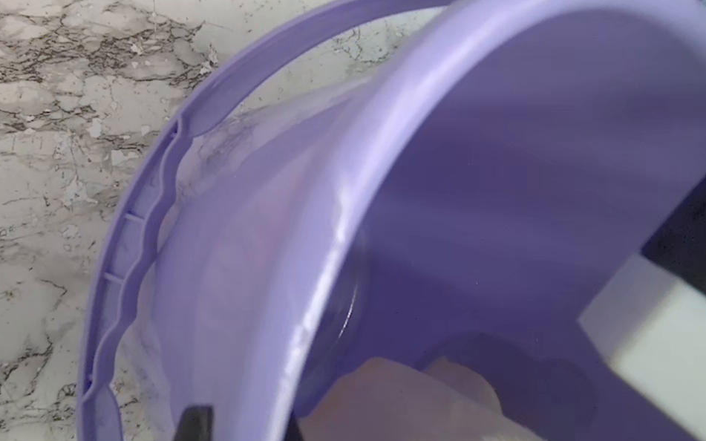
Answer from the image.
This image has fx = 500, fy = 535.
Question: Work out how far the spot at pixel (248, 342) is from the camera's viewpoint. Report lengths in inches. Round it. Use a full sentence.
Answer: From the lens, the spot at pixel (248, 342) is about 3 in away.

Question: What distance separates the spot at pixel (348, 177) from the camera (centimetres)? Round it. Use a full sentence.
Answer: From the viewpoint of this photo, the spot at pixel (348, 177) is 8 cm away.

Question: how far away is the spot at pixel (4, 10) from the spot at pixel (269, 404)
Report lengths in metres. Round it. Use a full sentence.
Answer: The actual distance between the spot at pixel (269, 404) and the spot at pixel (4, 10) is close to 0.32 m.

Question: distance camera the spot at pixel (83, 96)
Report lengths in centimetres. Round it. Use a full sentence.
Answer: The camera is separated from the spot at pixel (83, 96) by 28 cm.

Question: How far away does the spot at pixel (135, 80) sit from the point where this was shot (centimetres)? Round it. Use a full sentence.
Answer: The range from the camera to the spot at pixel (135, 80) is 30 cm.

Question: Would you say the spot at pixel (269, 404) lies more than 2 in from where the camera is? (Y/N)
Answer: Y

